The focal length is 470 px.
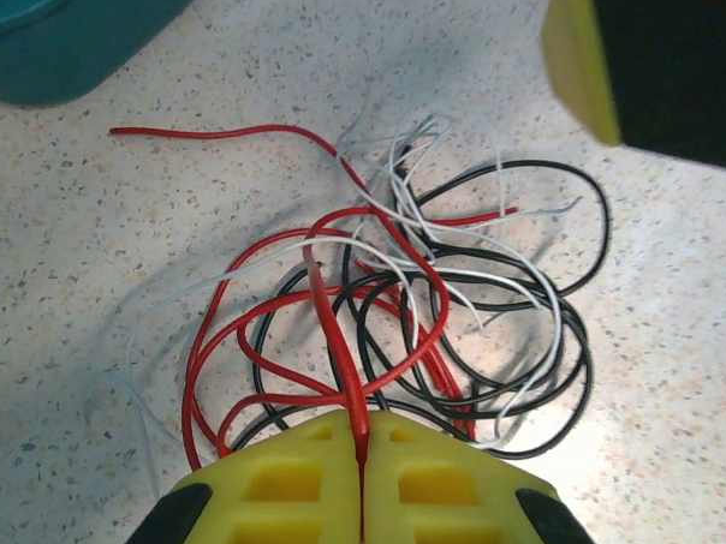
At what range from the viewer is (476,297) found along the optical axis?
0.223 metres

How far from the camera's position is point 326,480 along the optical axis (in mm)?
66

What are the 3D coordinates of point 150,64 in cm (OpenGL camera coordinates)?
(-10.8, 10.6, -23.3)

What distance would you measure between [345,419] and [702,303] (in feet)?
0.766

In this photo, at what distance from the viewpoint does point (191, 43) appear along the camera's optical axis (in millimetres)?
240

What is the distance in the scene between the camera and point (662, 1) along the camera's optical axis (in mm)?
71

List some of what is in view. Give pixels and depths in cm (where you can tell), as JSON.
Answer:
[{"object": "teal tray", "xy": [57, 27], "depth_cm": 17.4}, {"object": "red cable", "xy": [329, 321]}]

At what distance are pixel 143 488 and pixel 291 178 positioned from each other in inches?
5.81

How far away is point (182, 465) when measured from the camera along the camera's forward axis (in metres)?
0.186

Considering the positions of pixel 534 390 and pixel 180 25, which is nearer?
pixel 534 390

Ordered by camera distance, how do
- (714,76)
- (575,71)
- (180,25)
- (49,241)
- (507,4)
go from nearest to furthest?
(714,76) < (575,71) < (49,241) < (180,25) < (507,4)

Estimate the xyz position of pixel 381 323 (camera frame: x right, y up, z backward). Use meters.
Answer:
(0.008, -0.023, -0.213)

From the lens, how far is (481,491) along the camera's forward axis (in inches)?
2.48

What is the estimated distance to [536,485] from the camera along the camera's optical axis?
64 millimetres

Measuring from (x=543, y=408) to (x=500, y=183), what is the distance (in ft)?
0.368

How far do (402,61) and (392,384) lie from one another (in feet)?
0.565

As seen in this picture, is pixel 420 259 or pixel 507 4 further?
pixel 507 4

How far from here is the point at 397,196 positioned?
0.743 feet
